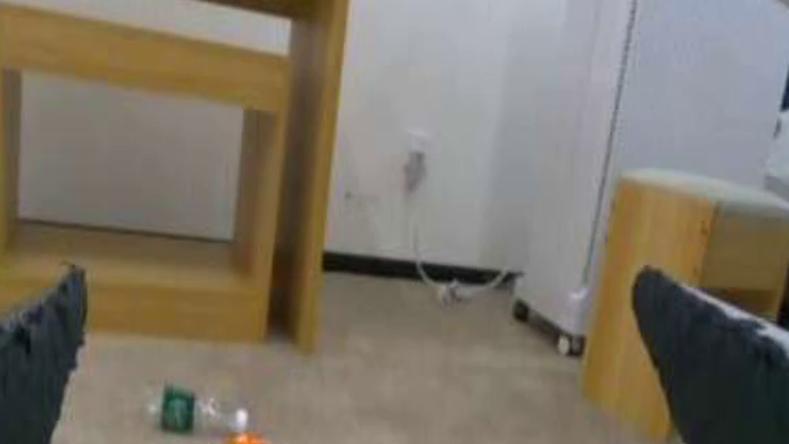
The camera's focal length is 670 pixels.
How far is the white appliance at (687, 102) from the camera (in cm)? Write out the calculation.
Actual size ≈ 58.2 cm
Endpoints: (559, 72), (775, 124)
Apparent size = √((775 - 559)² + (124 - 72)²) = 222 px
Distance = focal length · actual size / apparent size = 670 · 58.2 / 222 = 175.6 cm
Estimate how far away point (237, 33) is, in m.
2.021
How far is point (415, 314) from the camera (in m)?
1.944
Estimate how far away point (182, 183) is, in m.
2.001
